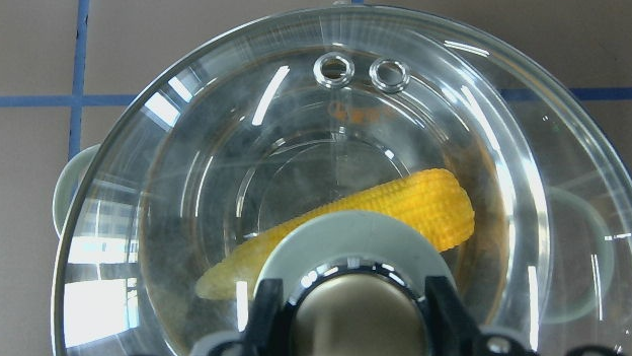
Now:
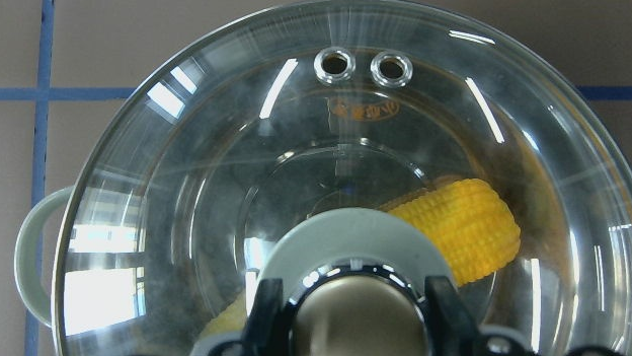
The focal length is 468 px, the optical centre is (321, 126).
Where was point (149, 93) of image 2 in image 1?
moved
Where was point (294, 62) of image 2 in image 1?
[289, 67]
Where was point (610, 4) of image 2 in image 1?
[570, 15]
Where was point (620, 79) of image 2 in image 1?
[581, 81]
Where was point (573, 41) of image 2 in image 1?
[538, 48]
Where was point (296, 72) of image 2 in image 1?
[295, 77]
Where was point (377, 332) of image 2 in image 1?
moved
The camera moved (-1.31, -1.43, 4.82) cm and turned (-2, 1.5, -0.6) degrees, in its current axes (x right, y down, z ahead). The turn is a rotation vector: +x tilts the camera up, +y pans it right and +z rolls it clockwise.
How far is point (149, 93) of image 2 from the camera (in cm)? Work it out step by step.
Same point in image 1: it moved, so can't triangulate
Estimated depth ≈ 21.5 cm
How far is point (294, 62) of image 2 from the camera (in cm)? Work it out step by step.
Same point in image 1: (289, 67)
Lens distortion: small
Without the rotation = (289, 67) rotated by (2, -1.5, 0.6) degrees = (277, 50)
Disparity in x = 277 - 294 = -17 px
Pixels from centre = 277 - 321 = -44 px
Depth = (focal length * move right - pixels from centre * move ahead) / disparity = (468 * (-1.31) - (-44) * 4.82) / (-17) = (-613.08 - (-212.08)) / (-17) = -401 / (-17) = 23.6 cm
